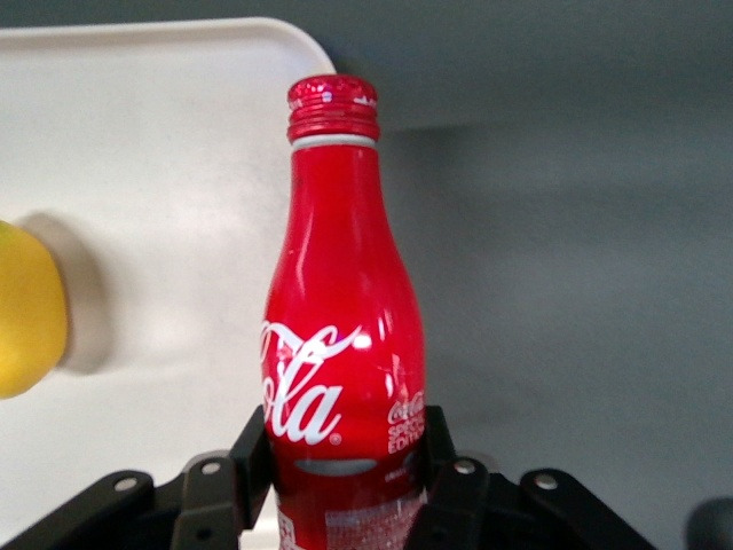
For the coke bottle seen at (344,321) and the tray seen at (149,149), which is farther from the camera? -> The tray.
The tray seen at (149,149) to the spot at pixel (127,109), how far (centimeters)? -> About 2.0 cm.
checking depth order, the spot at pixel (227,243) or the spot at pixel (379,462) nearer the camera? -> The spot at pixel (379,462).
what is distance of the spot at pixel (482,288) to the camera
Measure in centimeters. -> About 22.7 cm.
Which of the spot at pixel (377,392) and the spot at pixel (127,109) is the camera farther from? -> The spot at pixel (127,109).
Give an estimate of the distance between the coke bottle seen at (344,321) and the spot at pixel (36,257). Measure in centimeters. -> About 16.9 cm.
